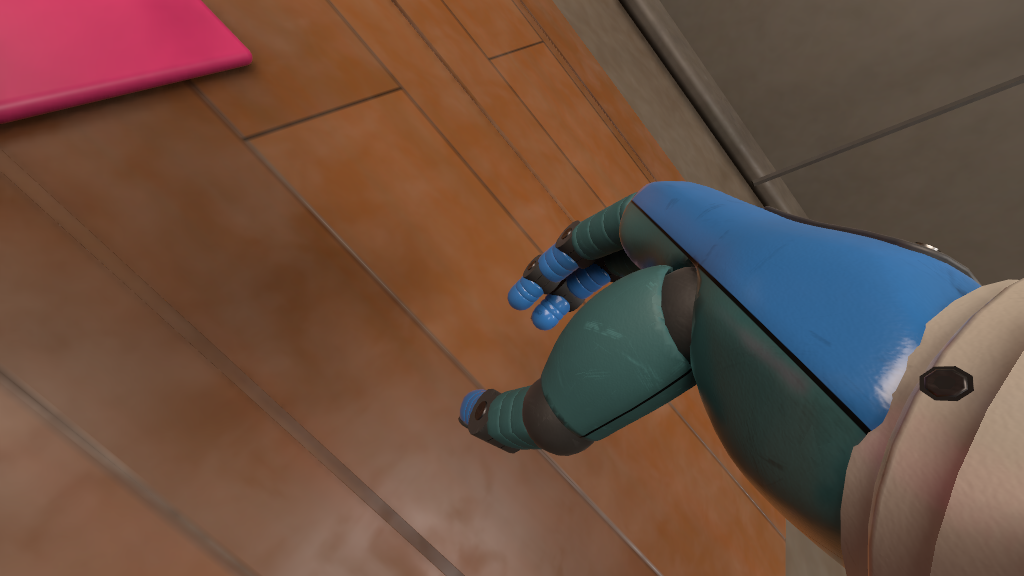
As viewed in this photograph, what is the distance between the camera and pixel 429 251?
0.278 m

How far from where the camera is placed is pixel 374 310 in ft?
0.779

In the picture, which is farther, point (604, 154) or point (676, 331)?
point (604, 154)

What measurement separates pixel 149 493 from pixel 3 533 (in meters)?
0.036

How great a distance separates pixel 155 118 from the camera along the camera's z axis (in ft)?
0.670

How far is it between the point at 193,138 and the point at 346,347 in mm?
141

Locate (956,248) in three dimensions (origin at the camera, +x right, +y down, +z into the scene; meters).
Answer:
(1.232, -0.110, 1.071)

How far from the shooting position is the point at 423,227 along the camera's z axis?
283 mm

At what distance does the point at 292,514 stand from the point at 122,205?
0.166 meters

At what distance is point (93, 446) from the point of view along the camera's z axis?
0.150 m

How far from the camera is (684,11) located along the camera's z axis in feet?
3.476

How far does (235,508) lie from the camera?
0.167 m

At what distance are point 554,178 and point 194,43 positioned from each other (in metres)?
0.295

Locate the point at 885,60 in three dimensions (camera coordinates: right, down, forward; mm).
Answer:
(902, -549, 933)

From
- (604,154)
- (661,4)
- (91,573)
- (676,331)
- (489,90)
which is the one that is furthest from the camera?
(661,4)

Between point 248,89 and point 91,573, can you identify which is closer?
point 91,573

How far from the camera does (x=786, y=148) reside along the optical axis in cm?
112.5

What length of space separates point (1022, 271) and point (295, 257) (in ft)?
5.563

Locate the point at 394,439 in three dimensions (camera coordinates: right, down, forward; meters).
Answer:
(-0.066, 0.085, 0.217)

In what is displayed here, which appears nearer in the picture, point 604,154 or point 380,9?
point 380,9

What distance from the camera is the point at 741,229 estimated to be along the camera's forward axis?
7.7 centimetres

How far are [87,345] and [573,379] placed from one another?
0.201 m

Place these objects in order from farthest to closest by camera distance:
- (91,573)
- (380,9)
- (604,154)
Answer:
(604,154), (380,9), (91,573)
